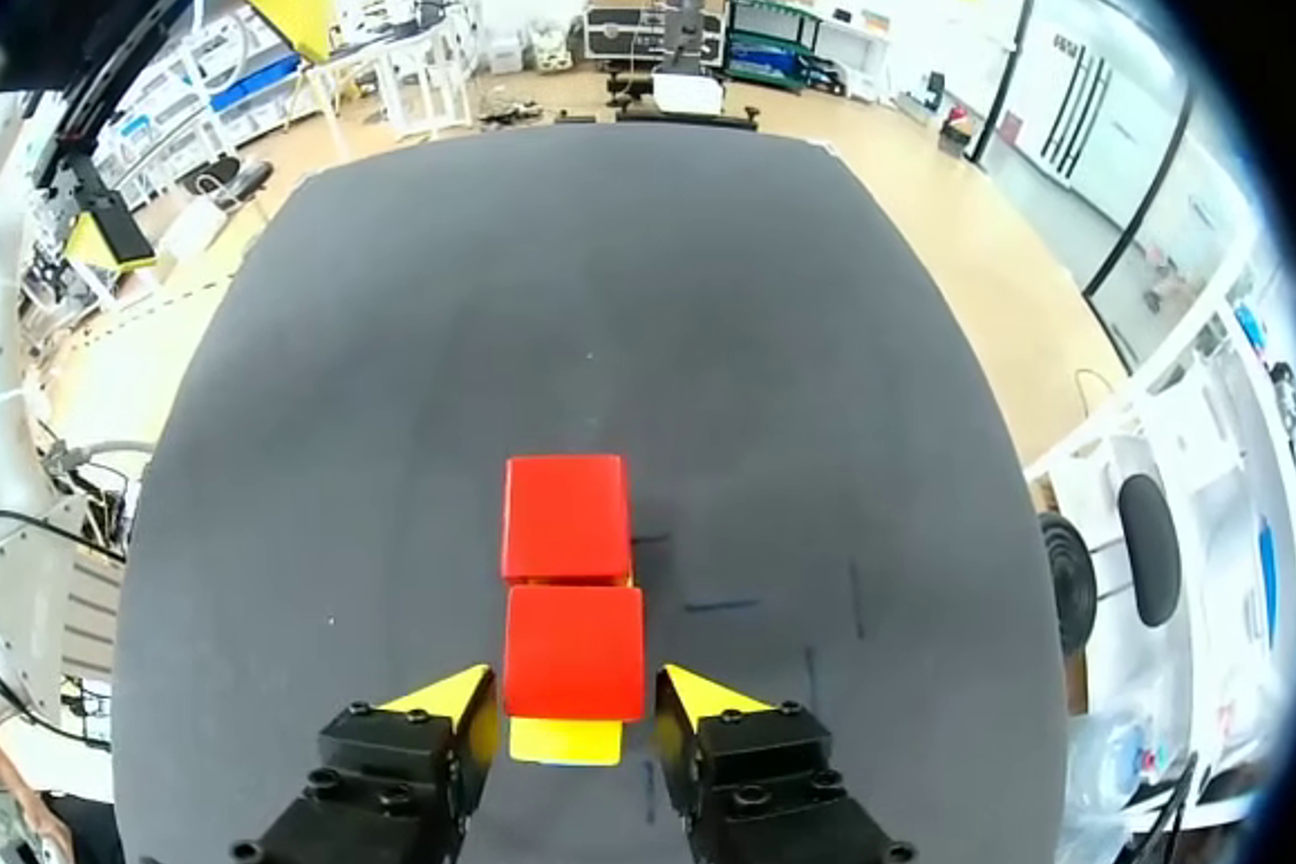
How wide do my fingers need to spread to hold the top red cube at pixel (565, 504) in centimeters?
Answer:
2.9 cm.
